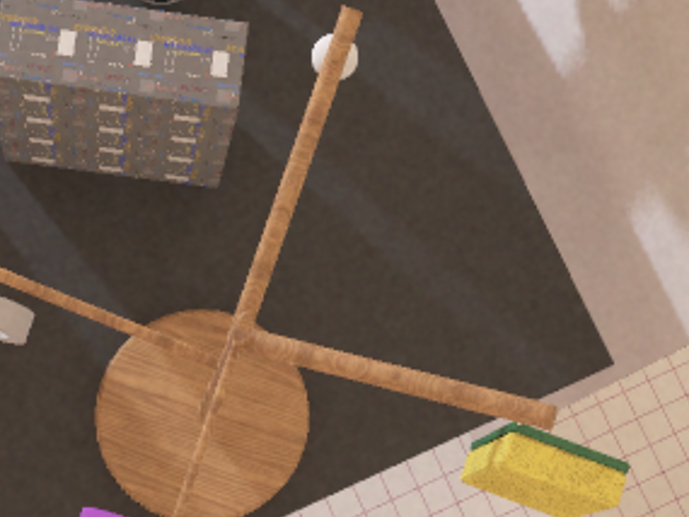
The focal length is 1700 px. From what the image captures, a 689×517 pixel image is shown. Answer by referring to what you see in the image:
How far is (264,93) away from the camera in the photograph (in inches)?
53.14

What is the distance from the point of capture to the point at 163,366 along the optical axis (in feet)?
4.190

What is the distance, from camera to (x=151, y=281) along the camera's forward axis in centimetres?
130.4

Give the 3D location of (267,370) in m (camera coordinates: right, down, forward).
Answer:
(-0.058, 0.085, 1.287)

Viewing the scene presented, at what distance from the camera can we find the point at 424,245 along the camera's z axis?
1341 mm

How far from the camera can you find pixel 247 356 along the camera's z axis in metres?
1.288

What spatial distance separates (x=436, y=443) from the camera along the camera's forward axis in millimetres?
1308

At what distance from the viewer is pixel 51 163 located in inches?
51.27

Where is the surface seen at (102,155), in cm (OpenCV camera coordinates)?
(-18.1, -7.7, 126.9)

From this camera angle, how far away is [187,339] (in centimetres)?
128.4

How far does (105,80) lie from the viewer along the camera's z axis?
1120 millimetres
